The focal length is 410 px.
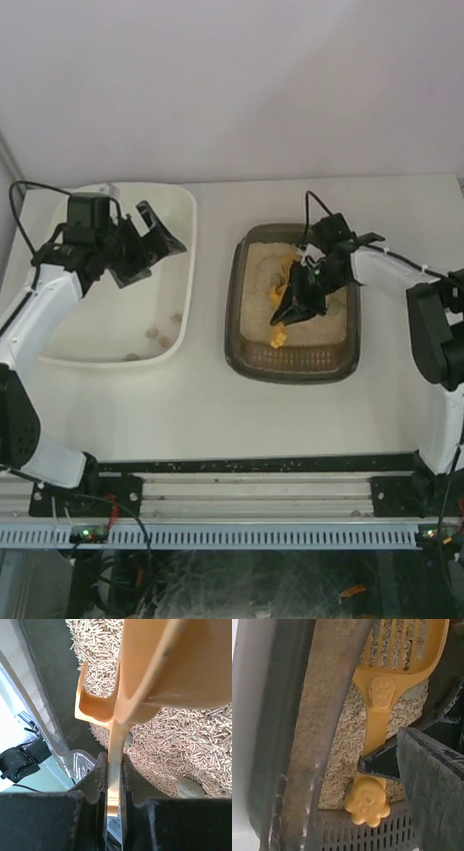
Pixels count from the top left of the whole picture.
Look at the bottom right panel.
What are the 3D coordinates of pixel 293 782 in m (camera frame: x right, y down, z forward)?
(-0.043, 0.036, 0.321)

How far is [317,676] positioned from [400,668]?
0.089m

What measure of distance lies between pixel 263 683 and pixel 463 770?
0.277 metres

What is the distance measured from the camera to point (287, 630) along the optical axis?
0.326 m

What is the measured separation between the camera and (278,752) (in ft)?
1.063

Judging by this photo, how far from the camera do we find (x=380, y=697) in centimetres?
36.2

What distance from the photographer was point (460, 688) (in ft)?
1.138

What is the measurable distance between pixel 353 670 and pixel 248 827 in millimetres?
192

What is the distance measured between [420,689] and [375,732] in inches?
4.85

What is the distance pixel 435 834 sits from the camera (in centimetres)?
12.2

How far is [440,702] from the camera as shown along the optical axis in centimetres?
38.2

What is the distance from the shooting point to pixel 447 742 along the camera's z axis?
359mm

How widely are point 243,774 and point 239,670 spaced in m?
0.098

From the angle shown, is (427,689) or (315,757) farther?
(427,689)

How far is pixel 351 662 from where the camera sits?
0.296 metres

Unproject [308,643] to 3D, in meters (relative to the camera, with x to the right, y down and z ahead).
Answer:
(-0.030, -0.069, 0.305)

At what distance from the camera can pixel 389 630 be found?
1.123 ft

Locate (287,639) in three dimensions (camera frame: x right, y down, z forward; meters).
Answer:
(-0.049, -0.077, 0.323)

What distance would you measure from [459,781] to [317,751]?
0.703ft
